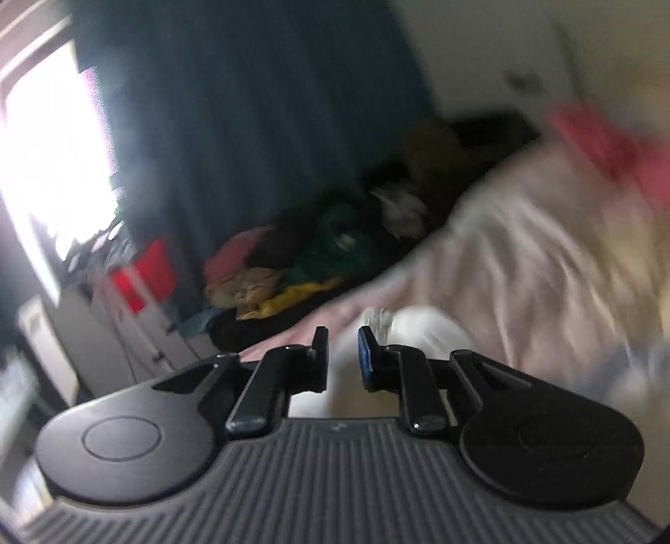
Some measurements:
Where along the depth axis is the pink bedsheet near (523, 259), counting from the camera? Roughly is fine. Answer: Around 16 in.
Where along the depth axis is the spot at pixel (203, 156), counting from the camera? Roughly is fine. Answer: Around 50 in.
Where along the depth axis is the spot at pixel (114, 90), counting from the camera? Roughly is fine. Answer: Around 41 in.
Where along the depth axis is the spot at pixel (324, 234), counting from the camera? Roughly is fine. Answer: Around 46 in.
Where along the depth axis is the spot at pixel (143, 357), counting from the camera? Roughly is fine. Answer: Around 37 in.
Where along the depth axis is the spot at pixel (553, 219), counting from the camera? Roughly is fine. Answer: Around 17 in.
